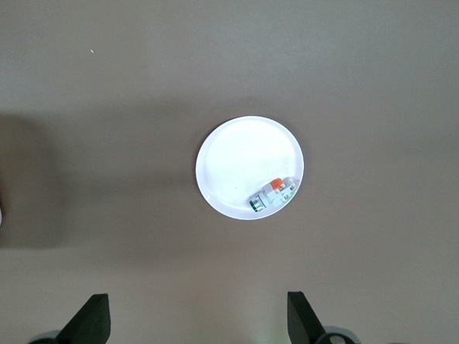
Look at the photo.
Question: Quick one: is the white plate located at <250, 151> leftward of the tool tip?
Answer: No.

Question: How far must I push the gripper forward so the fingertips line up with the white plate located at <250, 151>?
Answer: 366 millimeters.

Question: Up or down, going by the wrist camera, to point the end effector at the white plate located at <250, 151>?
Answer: Up.

